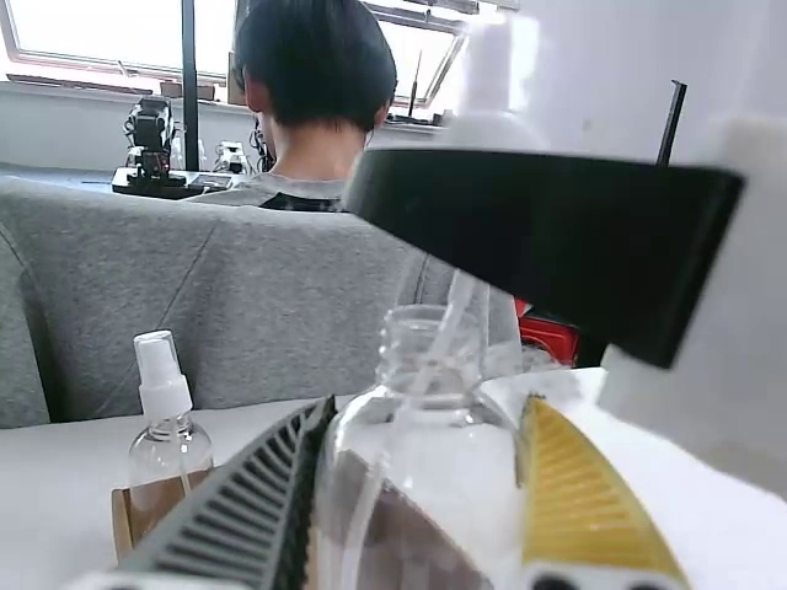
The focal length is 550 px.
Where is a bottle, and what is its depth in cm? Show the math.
Position in the image: (440, 525)
Edges: (322, 447), (514, 447)
Size in pixels = 514 - 322 = 192 px
True size ≈ 3.8 cm
Depth = focal length · true size / size in pixels = 550 · 3.8 / 192 = 10.9 cm
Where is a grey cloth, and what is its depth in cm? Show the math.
Position in the image: (274, 300)
Edges: (225, 207), (225, 407)
Size in pixels = 407 - 207 = 200 px
True size ≈ 17.7 cm
Depth = focal length · true size / size in pixels = 550 · 17.7 / 200 = 48.7 cm
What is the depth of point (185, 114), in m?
1.34
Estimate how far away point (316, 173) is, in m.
0.63
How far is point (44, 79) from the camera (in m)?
1.66
